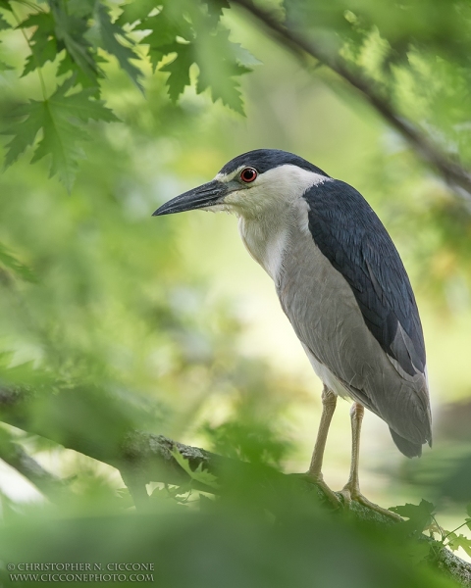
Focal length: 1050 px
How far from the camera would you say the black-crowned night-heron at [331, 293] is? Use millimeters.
1121 mm
